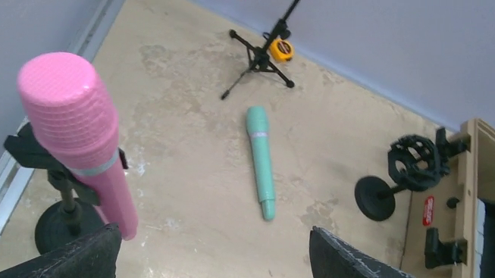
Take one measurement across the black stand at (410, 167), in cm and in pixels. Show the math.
Physical size: about 23.9 cm
Edges: (362, 212), (445, 135)
Apparent size = sqrt((445 - 362)^2 + (212 - 135)^2) = 113 px
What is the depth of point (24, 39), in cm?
47.8
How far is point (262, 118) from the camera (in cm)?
66.6
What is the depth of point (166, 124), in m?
0.628
